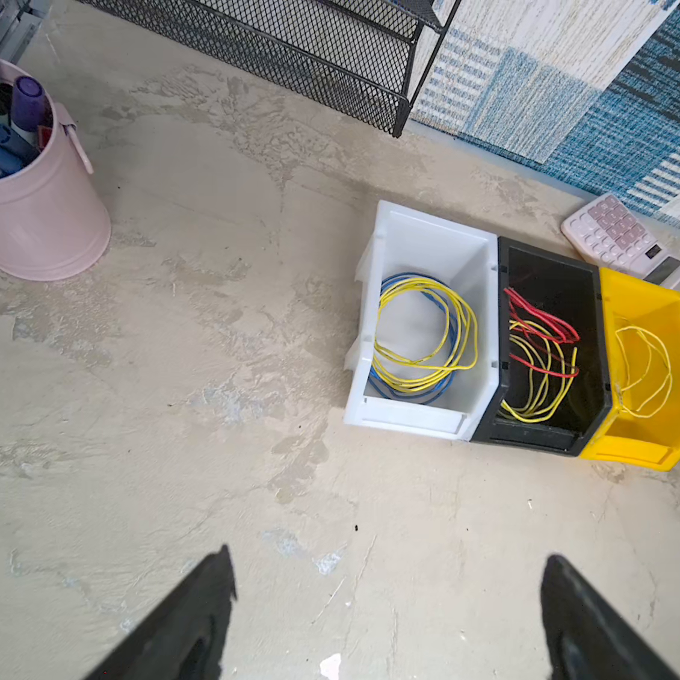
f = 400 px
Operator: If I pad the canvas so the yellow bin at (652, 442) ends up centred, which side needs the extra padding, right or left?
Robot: Right.
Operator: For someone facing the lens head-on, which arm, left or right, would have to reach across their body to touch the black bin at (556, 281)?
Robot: Right.
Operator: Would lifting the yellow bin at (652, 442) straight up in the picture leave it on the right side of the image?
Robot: Yes.
